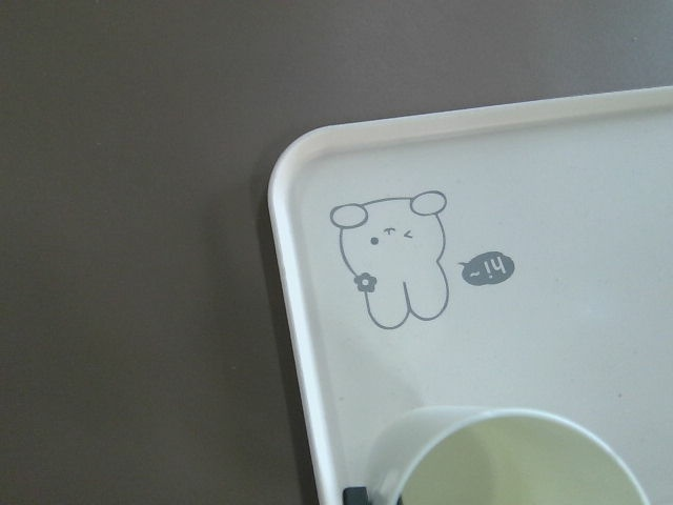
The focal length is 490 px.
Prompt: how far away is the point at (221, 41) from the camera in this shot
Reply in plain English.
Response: Its depth is about 24.3 cm.

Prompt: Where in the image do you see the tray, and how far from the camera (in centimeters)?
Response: (547, 348), 24.5 cm

